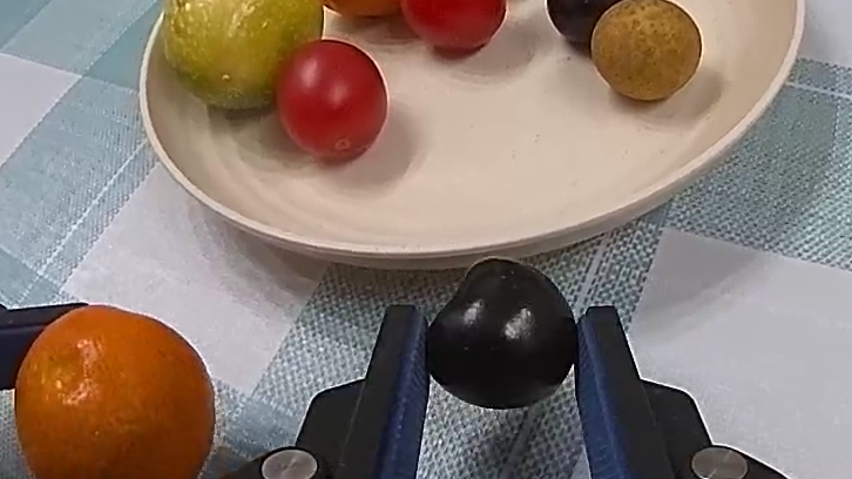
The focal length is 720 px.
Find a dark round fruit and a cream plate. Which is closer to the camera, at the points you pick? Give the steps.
Dark round fruit: pixel (504, 337), depth ≈ 11.5 cm
Cream plate: pixel (724, 96), depth ≈ 19.2 cm
Comparison: 11.5 < 19.2
Closer to the camera: dark round fruit
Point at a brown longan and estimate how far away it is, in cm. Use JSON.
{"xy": [648, 49], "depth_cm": 18.3}
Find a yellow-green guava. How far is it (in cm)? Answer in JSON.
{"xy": [243, 26], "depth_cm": 19.8}
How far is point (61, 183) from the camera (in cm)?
21.5
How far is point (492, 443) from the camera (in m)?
0.14
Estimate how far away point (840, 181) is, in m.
0.17
